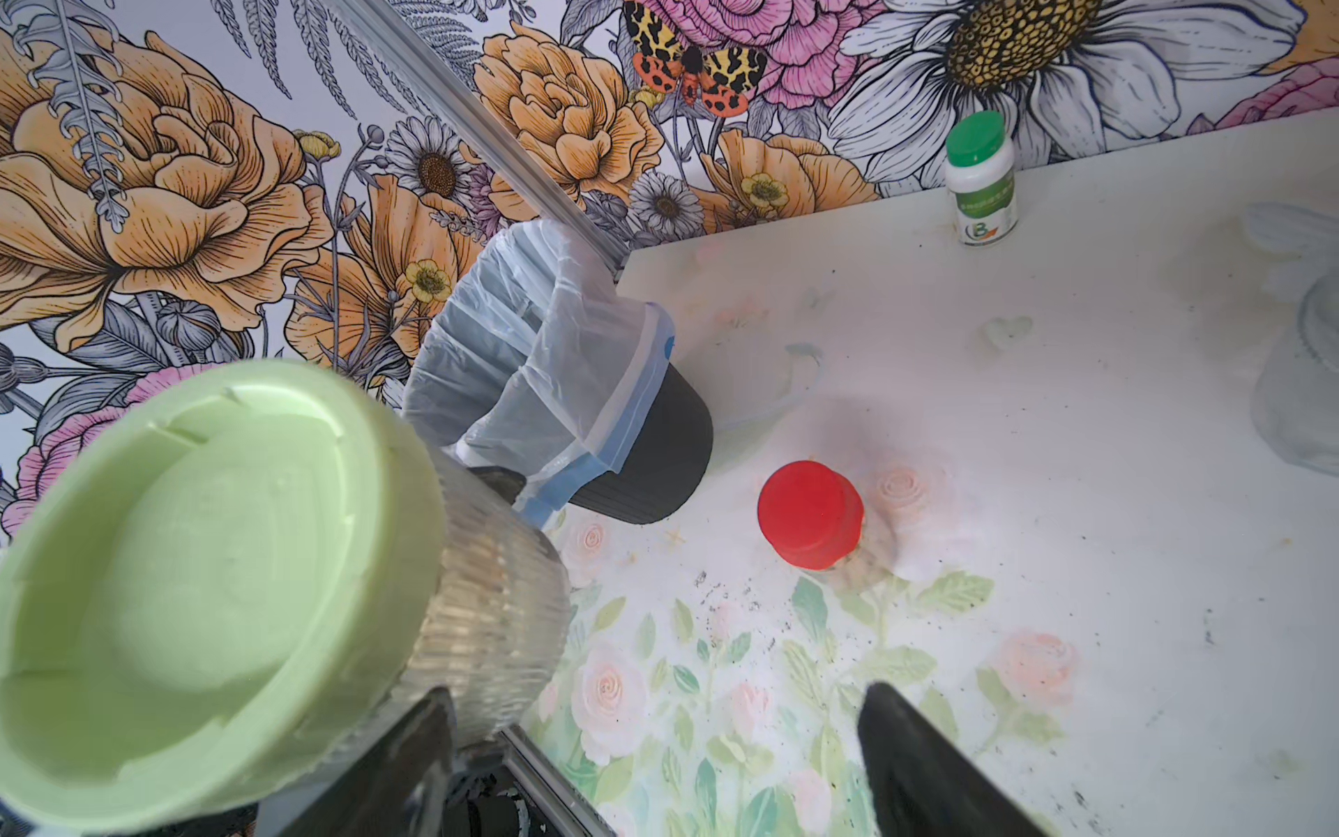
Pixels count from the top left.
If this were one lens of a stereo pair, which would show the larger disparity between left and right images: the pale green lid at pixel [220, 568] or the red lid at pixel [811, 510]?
the pale green lid
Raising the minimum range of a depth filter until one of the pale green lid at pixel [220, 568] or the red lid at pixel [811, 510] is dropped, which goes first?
the pale green lid
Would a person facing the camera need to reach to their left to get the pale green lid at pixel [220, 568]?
no
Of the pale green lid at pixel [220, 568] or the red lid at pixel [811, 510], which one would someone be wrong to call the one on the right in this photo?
the pale green lid
